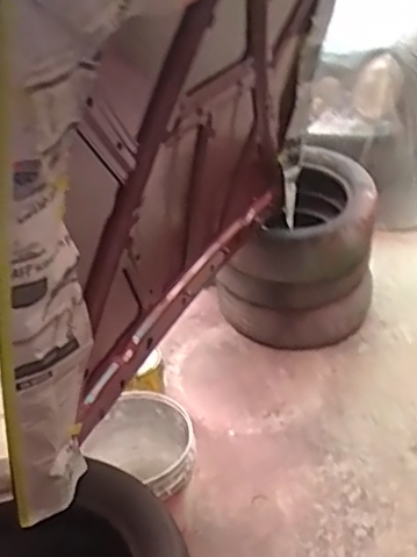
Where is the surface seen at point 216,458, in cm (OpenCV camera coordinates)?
(2.4, 53.6, 191.2)

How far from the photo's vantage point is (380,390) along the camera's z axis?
7.028ft

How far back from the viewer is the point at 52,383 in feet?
3.103

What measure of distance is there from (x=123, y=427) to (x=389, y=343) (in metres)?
0.985

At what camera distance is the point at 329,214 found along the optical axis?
2.208 meters

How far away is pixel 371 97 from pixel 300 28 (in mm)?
1139

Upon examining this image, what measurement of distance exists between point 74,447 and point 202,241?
610 mm

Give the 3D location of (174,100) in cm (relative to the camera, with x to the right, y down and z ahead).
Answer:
(-5.4, -28.5, 108.1)

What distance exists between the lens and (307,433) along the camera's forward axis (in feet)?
6.521

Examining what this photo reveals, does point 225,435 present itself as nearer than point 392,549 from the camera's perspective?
No

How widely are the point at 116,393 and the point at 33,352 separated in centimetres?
41.7

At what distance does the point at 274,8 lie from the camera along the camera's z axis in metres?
1.393

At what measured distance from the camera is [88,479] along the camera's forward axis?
118.8 cm

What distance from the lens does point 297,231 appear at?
6.727 feet

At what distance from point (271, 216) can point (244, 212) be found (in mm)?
395

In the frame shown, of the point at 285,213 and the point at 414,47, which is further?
the point at 414,47

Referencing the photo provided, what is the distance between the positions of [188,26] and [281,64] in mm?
717

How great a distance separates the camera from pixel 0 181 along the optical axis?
0.702 metres

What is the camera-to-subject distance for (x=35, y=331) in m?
0.873

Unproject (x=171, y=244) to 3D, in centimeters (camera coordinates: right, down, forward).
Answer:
(-7.6, -6.8, 135.5)

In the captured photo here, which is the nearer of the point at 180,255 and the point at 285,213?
the point at 180,255

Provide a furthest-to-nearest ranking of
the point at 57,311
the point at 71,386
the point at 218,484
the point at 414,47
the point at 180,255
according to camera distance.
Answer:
the point at 414,47 > the point at 218,484 > the point at 180,255 > the point at 71,386 > the point at 57,311

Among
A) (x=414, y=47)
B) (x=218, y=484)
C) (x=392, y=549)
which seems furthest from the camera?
(x=414, y=47)
